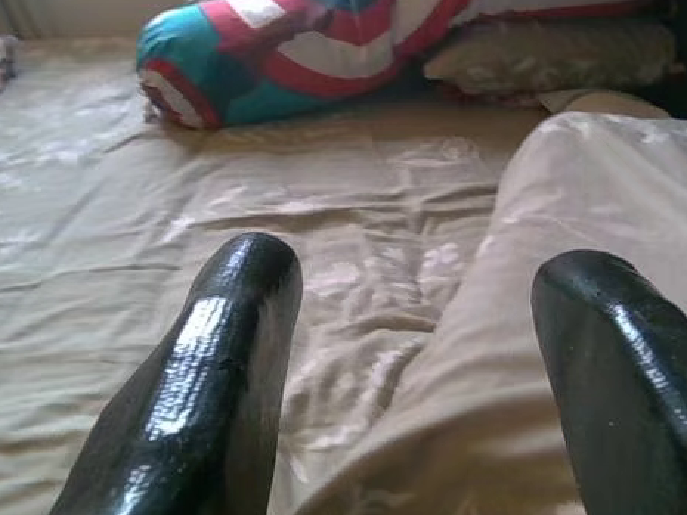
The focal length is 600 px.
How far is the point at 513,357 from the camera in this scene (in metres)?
0.391

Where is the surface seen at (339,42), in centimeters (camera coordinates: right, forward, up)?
(-0.7, 89.3, 32.6)

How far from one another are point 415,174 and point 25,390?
521mm

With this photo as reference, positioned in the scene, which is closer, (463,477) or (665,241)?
(463,477)

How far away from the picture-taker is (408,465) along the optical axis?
358 mm

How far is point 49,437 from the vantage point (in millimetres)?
493

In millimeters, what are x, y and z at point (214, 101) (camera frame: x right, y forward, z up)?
(-194, 907, 237)

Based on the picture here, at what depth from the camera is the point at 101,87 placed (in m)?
1.130

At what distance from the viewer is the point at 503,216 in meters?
0.597

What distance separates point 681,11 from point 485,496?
0.882 m

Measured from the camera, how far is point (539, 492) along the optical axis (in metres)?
0.328

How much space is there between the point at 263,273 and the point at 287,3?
89.9cm

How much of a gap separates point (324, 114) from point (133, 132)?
30.6 centimetres

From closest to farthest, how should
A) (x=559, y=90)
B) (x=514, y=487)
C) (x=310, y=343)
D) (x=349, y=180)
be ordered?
1. (x=514, y=487)
2. (x=310, y=343)
3. (x=349, y=180)
4. (x=559, y=90)

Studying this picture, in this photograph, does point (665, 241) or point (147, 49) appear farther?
point (147, 49)

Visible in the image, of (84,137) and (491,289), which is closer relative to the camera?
(491,289)

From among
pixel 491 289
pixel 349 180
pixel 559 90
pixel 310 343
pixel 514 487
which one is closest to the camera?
pixel 514 487

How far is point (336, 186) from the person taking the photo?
31.62 inches

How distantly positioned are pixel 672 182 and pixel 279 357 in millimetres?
573

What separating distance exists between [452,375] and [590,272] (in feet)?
1.023

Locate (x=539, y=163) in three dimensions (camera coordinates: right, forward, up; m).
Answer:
(0.216, 0.641, 0.103)

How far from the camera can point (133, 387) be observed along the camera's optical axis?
2.60 inches

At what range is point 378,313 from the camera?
1.956 ft
